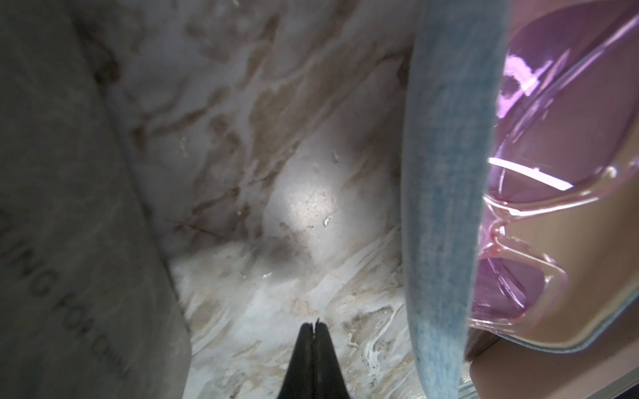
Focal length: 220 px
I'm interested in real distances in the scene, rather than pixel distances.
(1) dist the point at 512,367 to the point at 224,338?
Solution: around 23.3 centimetres
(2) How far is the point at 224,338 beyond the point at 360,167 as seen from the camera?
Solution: around 2.6 centimetres
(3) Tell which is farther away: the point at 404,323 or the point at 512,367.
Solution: the point at 512,367
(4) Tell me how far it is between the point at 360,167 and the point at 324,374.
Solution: around 6.7 centimetres
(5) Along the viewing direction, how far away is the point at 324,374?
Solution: around 6.7 centimetres
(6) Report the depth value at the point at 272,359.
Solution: around 13.5 centimetres
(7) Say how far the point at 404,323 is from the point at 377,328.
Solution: around 2.2 centimetres
